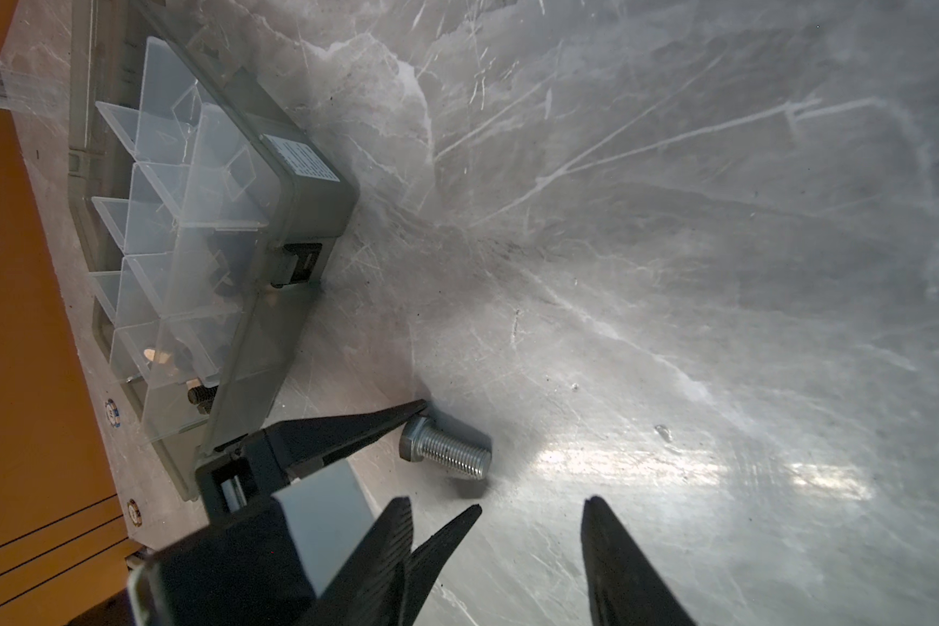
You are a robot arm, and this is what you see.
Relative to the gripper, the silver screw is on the left.
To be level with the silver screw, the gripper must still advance 9 centimeters.
